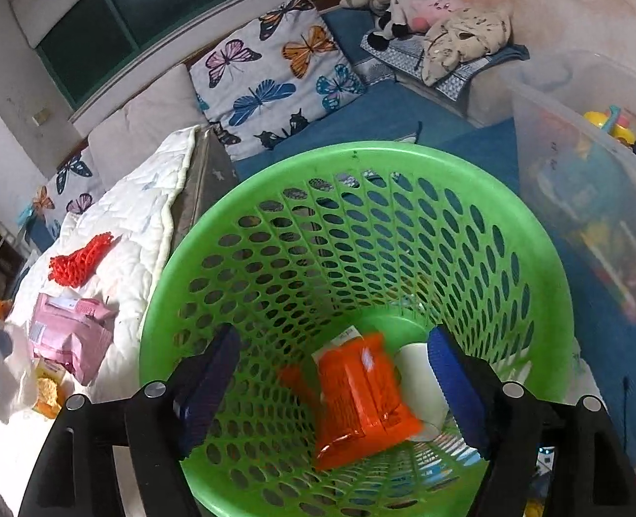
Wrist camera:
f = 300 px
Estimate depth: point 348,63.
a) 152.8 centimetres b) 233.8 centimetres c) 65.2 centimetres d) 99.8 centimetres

d) 99.8 centimetres

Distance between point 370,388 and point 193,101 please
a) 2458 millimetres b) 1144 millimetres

b) 1144 millimetres

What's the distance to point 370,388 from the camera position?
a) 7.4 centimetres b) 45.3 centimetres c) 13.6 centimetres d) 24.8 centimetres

d) 24.8 centimetres

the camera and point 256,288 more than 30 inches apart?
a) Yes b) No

b) No

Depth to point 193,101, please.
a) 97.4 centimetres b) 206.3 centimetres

a) 97.4 centimetres

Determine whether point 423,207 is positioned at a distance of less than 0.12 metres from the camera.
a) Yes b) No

b) No

